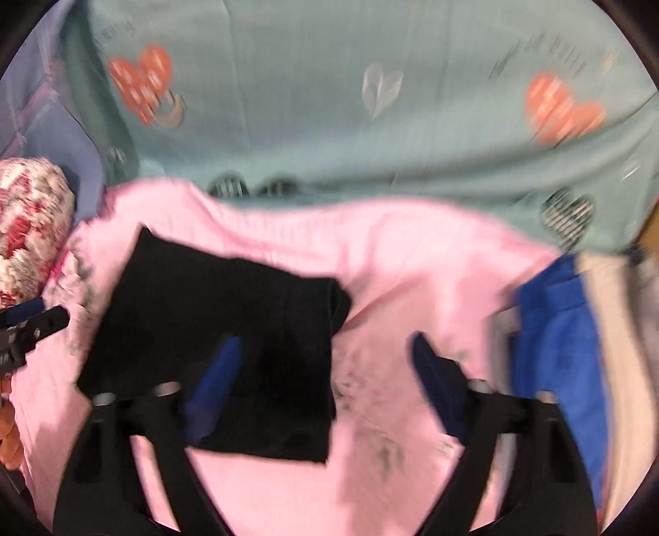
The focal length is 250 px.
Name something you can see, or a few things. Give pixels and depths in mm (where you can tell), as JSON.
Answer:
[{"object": "pink cloth", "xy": [412, 268], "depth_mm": 314}, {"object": "blue garment", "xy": [556, 351]}]

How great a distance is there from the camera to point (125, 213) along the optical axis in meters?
0.340

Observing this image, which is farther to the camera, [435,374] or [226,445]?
[226,445]

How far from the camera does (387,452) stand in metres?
0.198

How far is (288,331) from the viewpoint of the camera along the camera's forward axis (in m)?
0.248

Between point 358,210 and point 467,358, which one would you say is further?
point 358,210

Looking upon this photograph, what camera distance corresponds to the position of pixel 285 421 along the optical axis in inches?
7.84

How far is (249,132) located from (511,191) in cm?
41.3

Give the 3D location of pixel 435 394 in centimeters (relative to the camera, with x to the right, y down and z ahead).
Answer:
(4.3, 4.9, 8.5)

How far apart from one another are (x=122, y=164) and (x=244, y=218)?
1.148 ft

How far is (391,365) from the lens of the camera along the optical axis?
0.253 m

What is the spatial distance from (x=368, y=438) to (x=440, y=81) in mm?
406

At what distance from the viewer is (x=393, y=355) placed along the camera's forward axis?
10.23 inches

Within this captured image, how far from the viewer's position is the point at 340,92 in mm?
254

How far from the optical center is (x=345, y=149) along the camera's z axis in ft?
1.016

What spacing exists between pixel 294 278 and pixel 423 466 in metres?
0.253

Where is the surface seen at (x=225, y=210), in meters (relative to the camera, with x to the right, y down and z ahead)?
(-0.138, -0.081, 0.325)

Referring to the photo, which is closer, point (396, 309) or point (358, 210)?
point (396, 309)
